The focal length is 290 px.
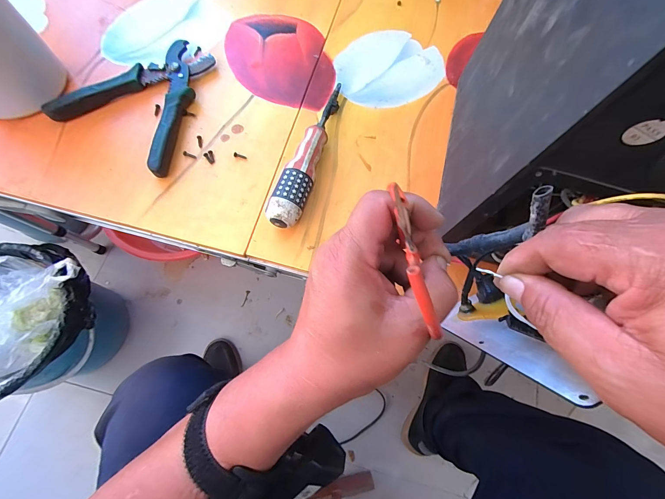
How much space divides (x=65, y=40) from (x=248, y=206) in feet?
0.90

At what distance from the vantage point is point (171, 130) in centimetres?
30.0

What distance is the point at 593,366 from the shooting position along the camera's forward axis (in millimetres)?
116

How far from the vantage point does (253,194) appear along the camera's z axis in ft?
0.97

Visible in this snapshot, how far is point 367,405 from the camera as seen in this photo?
73.4cm

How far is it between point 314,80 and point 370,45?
0.309 ft

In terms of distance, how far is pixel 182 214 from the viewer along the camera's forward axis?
286 millimetres

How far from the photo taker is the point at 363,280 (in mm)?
154

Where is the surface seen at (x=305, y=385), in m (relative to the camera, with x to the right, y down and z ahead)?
(-0.016, 0.077, 0.167)

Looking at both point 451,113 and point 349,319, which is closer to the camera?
point 349,319

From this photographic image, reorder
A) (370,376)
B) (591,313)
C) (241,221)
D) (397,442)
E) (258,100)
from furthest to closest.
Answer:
(397,442), (258,100), (241,221), (370,376), (591,313)

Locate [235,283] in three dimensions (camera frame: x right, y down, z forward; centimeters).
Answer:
(-27.4, 9.5, 82.5)

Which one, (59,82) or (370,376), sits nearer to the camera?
(370,376)

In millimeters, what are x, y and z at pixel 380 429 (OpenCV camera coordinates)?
(116, 440, 717)

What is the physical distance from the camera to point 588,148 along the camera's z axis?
0.487 ft

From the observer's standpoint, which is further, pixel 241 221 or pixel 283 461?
pixel 241 221

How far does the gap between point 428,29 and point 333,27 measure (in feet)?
0.42

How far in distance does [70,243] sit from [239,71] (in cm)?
68.5

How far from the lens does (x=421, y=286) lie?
139mm

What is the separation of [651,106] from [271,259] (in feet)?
0.85

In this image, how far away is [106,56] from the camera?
0.34 meters

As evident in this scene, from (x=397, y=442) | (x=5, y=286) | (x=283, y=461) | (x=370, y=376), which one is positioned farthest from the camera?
(x=397, y=442)

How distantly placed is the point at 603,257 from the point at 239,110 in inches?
13.16
